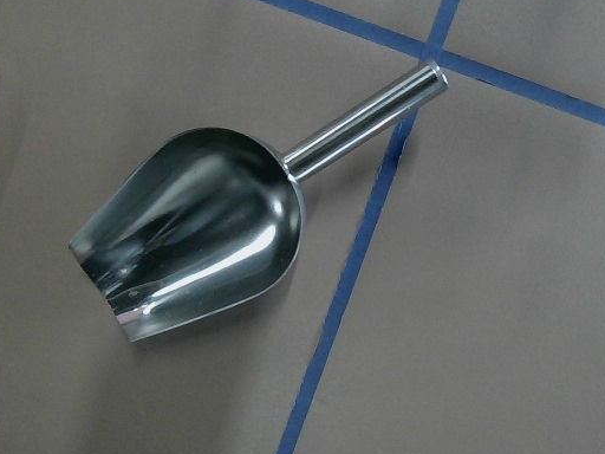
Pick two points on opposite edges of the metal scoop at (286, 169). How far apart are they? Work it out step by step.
Real size ≈ 22.9 cm
Opposite edges: (101, 294), (438, 67)
Size in pixels = √((438 - 101)² + (294 - 67)²) = 406 px
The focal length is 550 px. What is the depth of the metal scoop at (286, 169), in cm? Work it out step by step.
Distance from the camera = focal length × real size / size in pixels = 550 × 22.9 / 406 = 31.0 cm
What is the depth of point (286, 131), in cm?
33.3
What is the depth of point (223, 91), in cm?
33.1
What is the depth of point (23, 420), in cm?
34.3
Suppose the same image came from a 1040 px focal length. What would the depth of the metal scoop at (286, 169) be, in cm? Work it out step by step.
Distance from the camera = focal length × real size / size in pixels = 1040 × 22.9 / 406 = 58.7 cm
